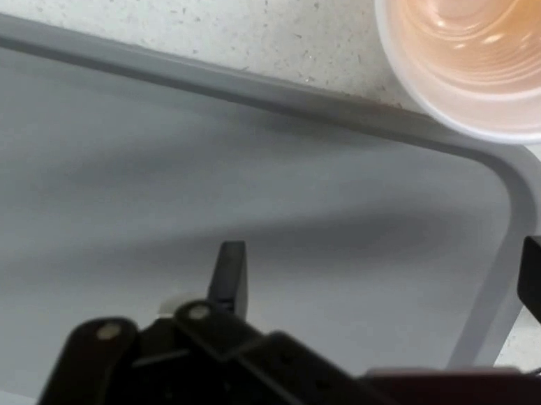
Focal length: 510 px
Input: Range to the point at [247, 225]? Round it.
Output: around 31 centimetres
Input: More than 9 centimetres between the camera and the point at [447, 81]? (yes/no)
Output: yes
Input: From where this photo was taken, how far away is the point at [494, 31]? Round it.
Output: around 24 centimetres
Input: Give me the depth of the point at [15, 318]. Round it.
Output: around 37 centimetres
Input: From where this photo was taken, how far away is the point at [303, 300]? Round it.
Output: around 33 centimetres
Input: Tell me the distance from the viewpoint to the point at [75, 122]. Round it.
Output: around 30 centimetres
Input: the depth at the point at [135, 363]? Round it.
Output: around 10 centimetres
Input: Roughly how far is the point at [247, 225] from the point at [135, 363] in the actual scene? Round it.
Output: around 21 centimetres
